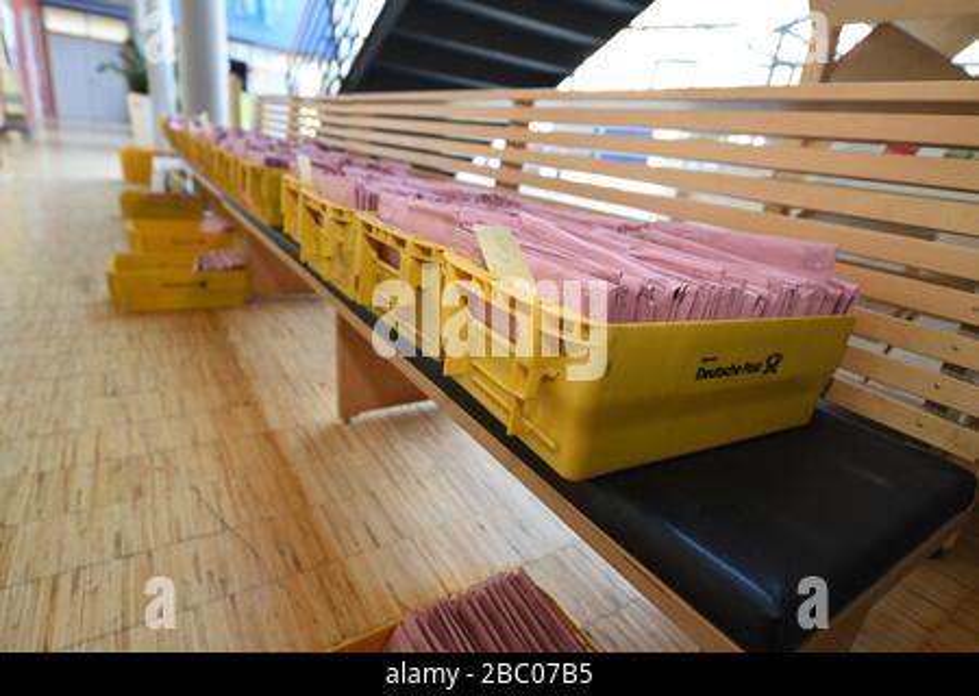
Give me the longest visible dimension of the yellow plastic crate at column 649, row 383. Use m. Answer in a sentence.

Judging from the image, the yellow plastic crate at column 649, row 383 is about 0.48 metres long.

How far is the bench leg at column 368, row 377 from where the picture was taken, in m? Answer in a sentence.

The z-distance from the camera to the bench leg at column 368, row 377 is 2.05 metres.

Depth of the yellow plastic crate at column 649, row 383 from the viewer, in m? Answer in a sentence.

From where the picture was taken, the yellow plastic crate at column 649, row 383 is about 0.76 metres away.

